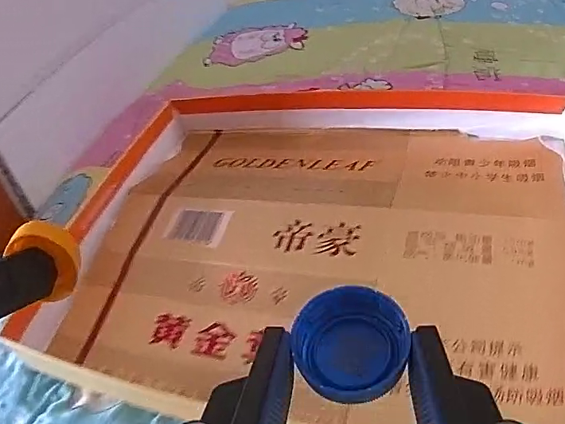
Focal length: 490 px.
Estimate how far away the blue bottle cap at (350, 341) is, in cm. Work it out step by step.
Actual span ≈ 3.0 cm
Endpoints: (350, 285), (350, 403)
Span in the image = 403 - 285 = 118 px
Depth = focal length * actual span / span in the image = 490 * 3.0 / 118 = 12.5 cm
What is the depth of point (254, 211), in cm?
28.9
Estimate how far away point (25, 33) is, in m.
0.32
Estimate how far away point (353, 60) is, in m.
0.44
